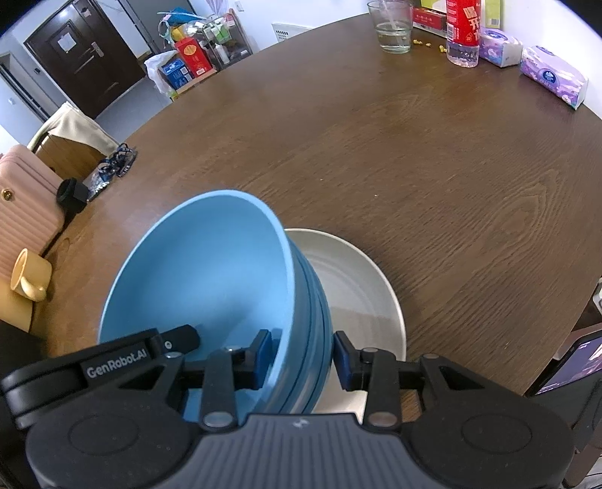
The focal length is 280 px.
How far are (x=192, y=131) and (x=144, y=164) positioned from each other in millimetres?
111

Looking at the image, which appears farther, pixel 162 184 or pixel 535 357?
pixel 162 184

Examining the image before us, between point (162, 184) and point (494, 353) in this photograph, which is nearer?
point (494, 353)

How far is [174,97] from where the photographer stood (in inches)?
81.68

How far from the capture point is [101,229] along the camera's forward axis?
404 mm

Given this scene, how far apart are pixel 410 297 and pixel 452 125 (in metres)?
0.248

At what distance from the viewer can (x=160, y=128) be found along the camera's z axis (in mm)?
484

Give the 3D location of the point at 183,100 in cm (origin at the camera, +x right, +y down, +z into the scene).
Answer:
(-27.0, -39.1, 51.1)

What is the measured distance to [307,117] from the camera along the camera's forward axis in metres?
0.361

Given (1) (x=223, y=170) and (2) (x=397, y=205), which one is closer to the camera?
(2) (x=397, y=205)

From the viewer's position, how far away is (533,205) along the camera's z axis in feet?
0.746

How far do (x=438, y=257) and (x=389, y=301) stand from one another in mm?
89

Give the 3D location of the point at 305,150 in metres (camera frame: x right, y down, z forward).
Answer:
(0.004, -0.154, 0.333)

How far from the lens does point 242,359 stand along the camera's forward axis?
98 millimetres

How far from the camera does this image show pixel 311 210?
0.962ft

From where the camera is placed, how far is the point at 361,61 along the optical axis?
0.402 meters

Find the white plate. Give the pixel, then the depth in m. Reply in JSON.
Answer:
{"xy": [361, 278], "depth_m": 0.213}

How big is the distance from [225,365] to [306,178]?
0.887 feet
